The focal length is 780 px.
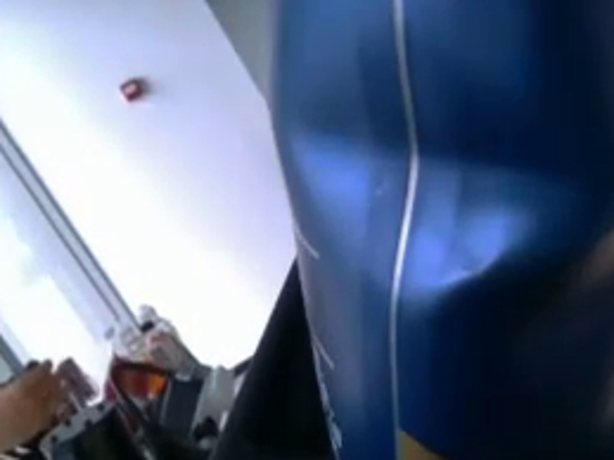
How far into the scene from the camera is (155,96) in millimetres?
3799

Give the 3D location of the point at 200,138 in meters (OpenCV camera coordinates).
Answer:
(-0.524, -0.442, 3.828)

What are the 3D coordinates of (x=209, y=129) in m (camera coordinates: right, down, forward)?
(-0.478, -0.488, 3.822)

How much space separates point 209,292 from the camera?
3952 millimetres

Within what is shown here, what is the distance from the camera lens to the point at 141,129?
12.513ft

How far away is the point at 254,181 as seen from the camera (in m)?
3.870

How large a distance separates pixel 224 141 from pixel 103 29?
0.756 meters

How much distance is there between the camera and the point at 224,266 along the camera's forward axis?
393.1 cm

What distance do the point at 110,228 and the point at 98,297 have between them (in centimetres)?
34.2

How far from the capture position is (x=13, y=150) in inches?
149.11

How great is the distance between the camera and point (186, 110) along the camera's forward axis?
12.502 feet

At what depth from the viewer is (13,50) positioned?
372.7cm

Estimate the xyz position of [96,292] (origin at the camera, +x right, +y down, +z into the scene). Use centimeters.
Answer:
(-103.4, 31.2, 385.7)

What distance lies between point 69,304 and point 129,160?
0.765m

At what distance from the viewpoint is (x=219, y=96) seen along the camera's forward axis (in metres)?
3.799
